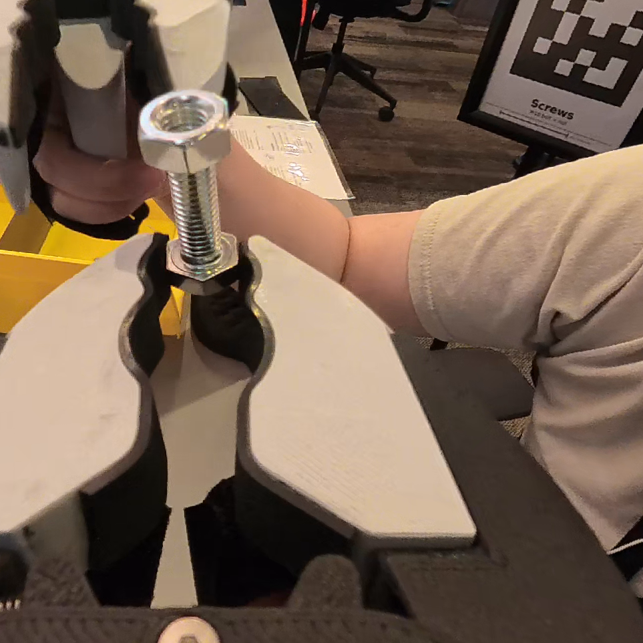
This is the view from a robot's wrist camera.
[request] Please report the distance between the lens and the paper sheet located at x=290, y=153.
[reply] It's about 73.8 centimetres away.
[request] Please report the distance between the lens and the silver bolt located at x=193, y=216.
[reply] It's about 10.8 centimetres away.
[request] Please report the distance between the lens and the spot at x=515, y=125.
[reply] It's about 88.1 centimetres away.
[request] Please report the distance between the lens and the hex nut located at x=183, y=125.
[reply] It's about 9.6 centimetres away.
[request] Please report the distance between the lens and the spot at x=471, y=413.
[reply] It's about 8.7 centimetres away.
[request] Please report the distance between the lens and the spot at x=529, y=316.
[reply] It's about 39.3 centimetres away.
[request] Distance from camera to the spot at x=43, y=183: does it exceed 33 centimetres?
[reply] no
